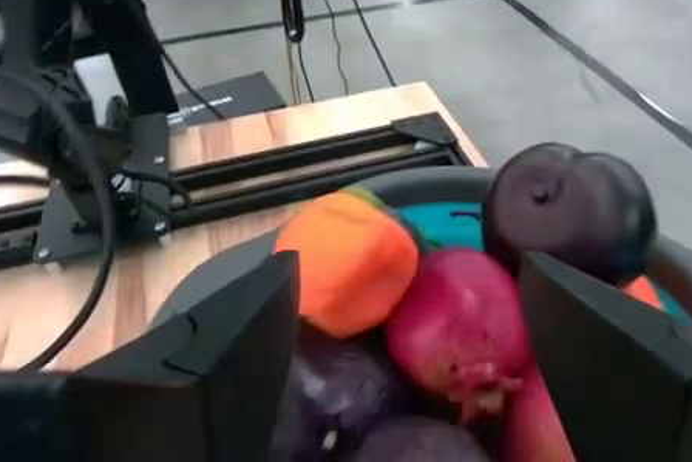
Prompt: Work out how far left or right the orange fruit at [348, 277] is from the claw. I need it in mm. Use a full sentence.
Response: The sideways correction needed to align the end effector with the orange fruit at [348, 277] is 15 mm left.

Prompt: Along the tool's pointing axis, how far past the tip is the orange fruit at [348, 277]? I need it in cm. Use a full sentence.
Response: The remaining forward travel before the fingers are even with the orange fruit at [348, 277] is 1.8 cm.

